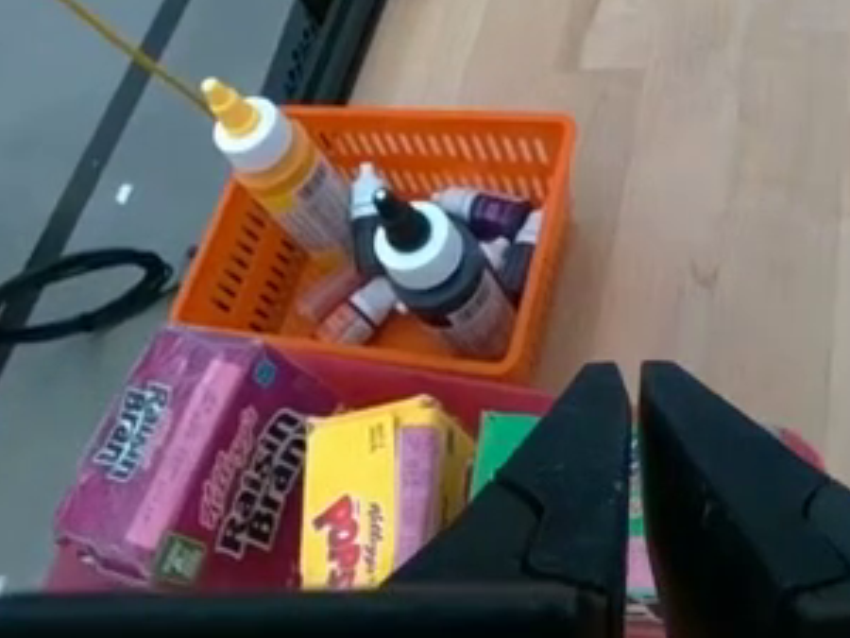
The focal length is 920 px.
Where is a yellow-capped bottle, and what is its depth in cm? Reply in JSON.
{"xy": [287, 171], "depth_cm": 36.3}
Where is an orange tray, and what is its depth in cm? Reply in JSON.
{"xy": [494, 151], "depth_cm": 38.8}
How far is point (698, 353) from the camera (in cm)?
36.2
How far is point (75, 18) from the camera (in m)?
1.995
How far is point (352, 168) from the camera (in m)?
0.427
